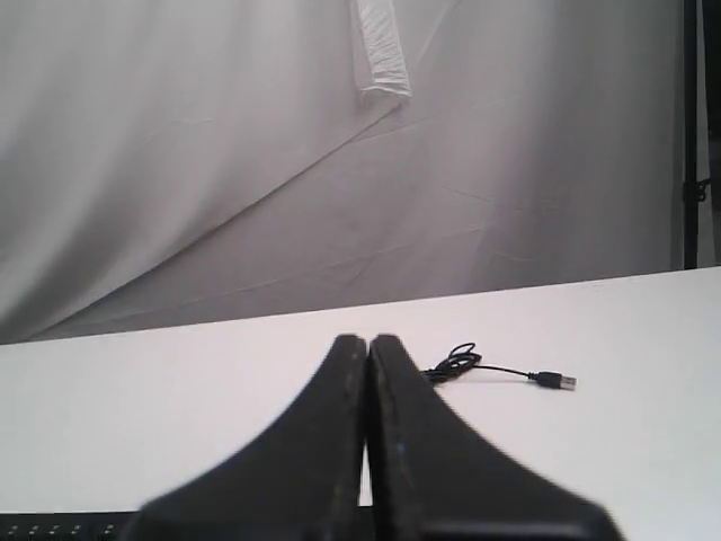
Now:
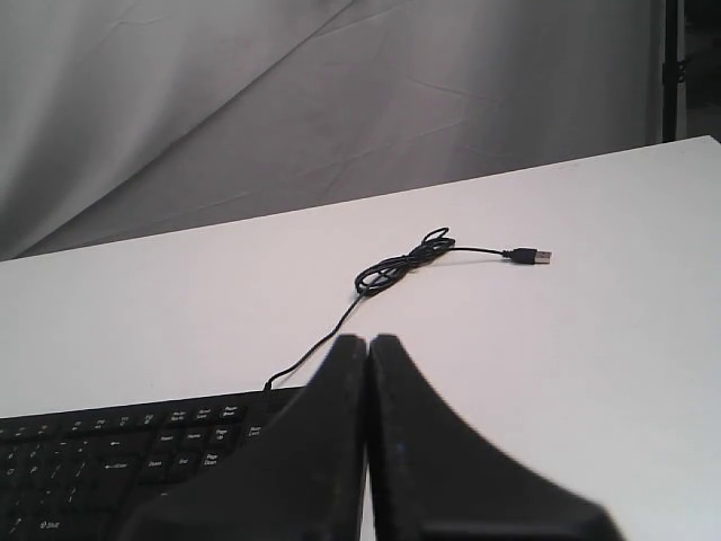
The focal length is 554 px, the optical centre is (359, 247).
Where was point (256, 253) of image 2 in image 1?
[284, 353]
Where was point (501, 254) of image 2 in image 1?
[527, 375]
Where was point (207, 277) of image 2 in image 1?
[235, 376]
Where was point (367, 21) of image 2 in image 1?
[400, 132]
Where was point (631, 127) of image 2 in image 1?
[653, 242]
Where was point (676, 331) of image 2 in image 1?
[702, 476]
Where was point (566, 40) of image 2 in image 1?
[588, 157]
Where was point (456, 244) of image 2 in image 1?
[482, 361]
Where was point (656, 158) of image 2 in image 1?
[679, 285]
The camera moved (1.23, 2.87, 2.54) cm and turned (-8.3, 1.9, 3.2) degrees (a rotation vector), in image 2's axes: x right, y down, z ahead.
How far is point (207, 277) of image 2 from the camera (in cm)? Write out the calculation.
In image 1: (235, 376)
Lens distortion: small
With the camera's turn undone = (235, 376) rotated by (8.3, -1.9, -3.2) degrees = (224, 301)
Disparity in y = 301 − 277 = 24 px
Pixels from centre = 301 − 247 = 54 px
Depth = (focal length × move down − pixels from centre × move ahead) ÷ disparity = (554 × 2.87 − 54 × 2.54) ÷ 24 = (1589.98 − 137.16) ÷ 24 = 1452.82 ÷ 24 = 60.5 cm
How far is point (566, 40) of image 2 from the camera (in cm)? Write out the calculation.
In image 1: (588, 157)
Lens distortion: small
With the camera's turn undone = (588, 157) rotated by (8.3, -1.9, -3.2) degrees = (567, 61)
Disparity in y = 61 − 40 = 21 px
Pixels from centre = 61 − 247 = -186 px
Depth = (focal length × move down − pixels from centre × move ahead) ÷ disparity = (554 × 2.87 − (-186) × 2.54) ÷ 21 = (1589.98 − (-472.44)) ÷ 21 = 2062.42 ÷ 21 = 98.2 cm
